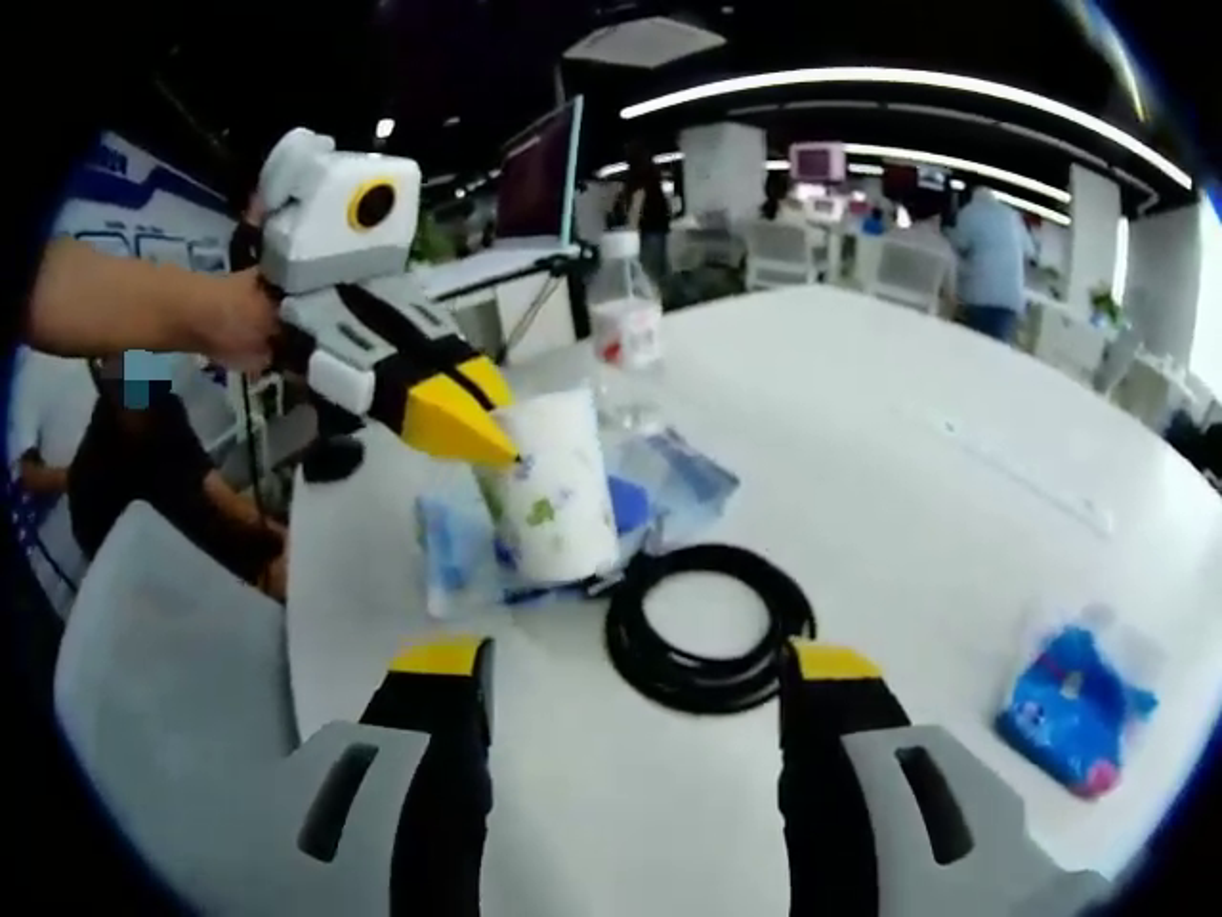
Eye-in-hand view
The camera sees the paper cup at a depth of 165 millimetres.
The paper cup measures 54 millimetres across.
